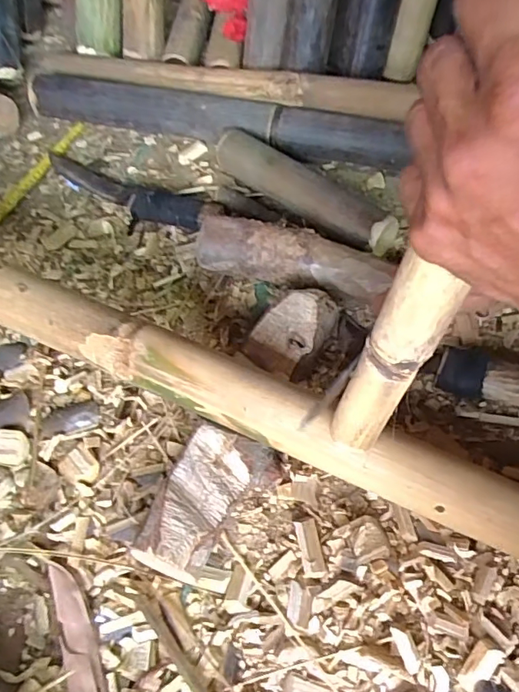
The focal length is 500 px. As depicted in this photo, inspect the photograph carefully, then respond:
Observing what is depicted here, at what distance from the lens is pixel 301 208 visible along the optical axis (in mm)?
665

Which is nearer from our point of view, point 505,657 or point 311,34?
point 505,657

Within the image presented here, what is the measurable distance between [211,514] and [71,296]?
25.1 cm

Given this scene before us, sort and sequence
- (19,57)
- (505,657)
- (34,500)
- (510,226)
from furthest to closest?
(19,57), (34,500), (505,657), (510,226)

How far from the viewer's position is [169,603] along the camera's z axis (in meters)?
0.435

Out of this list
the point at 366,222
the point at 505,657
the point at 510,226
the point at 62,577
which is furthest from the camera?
the point at 366,222

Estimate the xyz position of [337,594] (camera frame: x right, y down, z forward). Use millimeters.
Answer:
(72, 229, 431)

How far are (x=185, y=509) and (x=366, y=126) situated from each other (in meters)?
0.542

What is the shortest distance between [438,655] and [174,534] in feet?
0.828

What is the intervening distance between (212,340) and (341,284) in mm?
162

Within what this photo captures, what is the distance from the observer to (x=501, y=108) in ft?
0.598

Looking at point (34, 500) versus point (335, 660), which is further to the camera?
point (34, 500)

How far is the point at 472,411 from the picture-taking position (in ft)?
1.743

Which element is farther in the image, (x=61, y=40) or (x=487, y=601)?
(x=61, y=40)

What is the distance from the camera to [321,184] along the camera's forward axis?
0.651m

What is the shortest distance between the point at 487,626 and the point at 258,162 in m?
0.586

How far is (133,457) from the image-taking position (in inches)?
20.70

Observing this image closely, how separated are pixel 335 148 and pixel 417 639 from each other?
1.983ft

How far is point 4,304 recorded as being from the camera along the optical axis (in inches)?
19.85

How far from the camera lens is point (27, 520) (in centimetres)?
49.3

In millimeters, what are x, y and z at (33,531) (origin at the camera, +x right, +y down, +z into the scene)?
(-225, 187, 486)

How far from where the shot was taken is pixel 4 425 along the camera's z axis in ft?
1.789

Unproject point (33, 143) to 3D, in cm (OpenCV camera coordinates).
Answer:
(-33.6, -29.3, 81.6)
